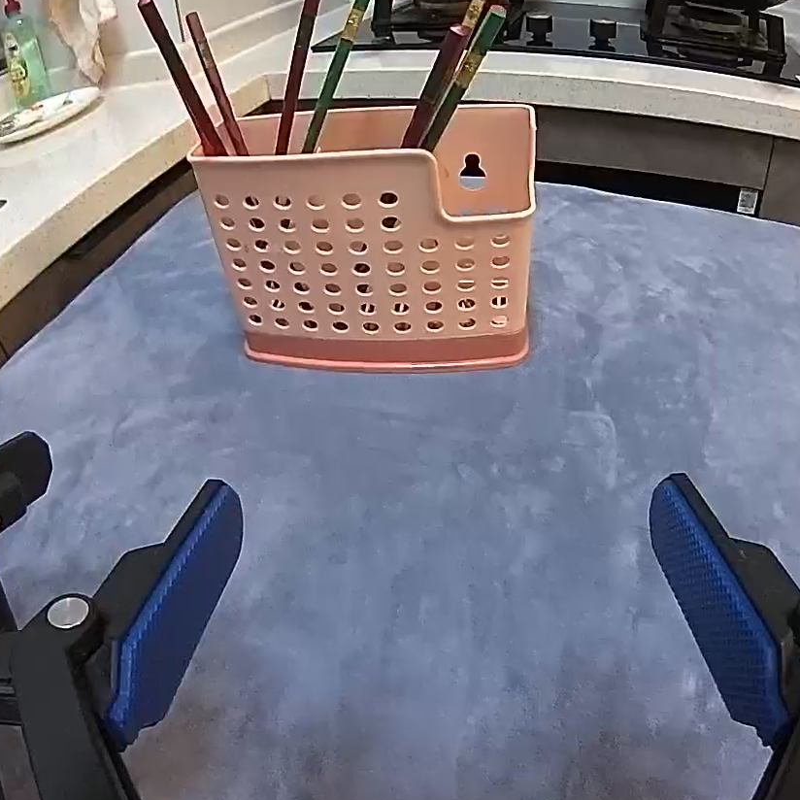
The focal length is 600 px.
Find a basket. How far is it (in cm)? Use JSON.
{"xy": [364, 253], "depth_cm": 31.9}
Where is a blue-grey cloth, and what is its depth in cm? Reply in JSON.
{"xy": [450, 710], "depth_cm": 21.4}
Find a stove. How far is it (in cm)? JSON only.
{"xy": [710, 39], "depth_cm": 78.8}
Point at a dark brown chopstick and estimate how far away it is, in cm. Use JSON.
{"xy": [191, 100], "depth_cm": 29.7}
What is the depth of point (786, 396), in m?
0.34
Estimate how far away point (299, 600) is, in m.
0.25
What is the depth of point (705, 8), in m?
0.78
